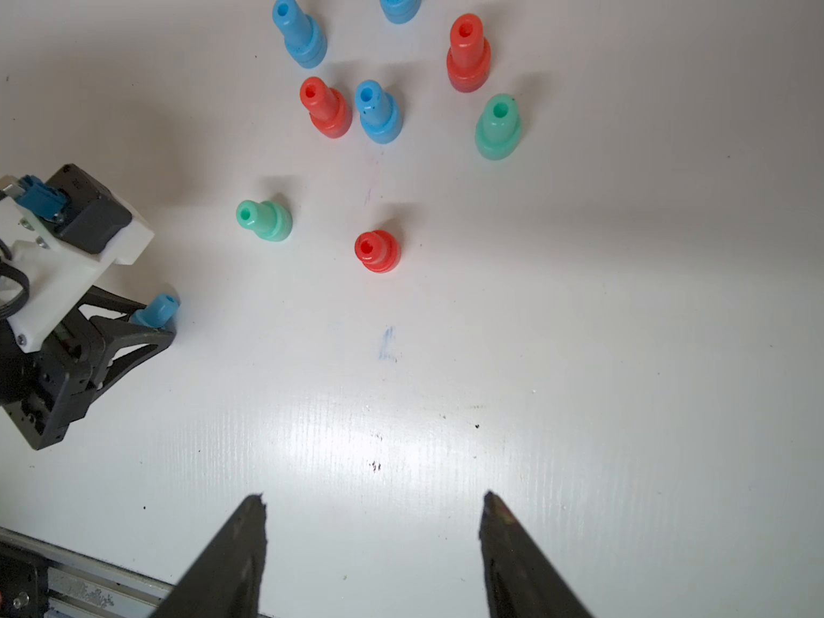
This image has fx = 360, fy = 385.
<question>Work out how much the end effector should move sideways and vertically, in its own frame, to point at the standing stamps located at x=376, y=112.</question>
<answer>1mm right; 93mm up.</answer>
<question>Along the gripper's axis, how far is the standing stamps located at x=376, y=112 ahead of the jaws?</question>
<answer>Approximately 180mm.</answer>
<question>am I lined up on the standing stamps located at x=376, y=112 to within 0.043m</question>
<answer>No.</answer>
